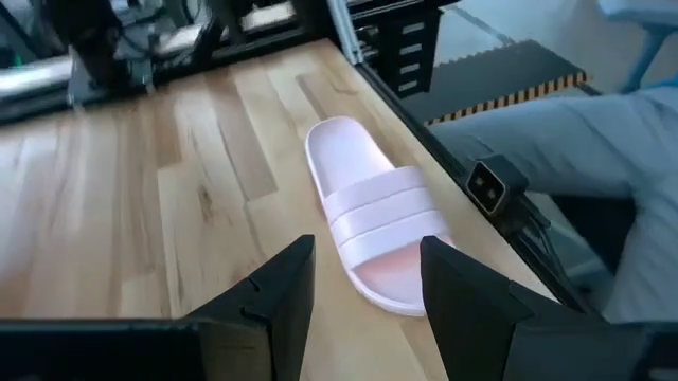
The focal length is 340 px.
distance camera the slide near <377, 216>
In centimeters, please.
Close to 30.4 centimetres.
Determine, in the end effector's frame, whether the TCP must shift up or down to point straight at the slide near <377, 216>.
Move down.
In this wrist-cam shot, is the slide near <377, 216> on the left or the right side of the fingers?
Looks like right.
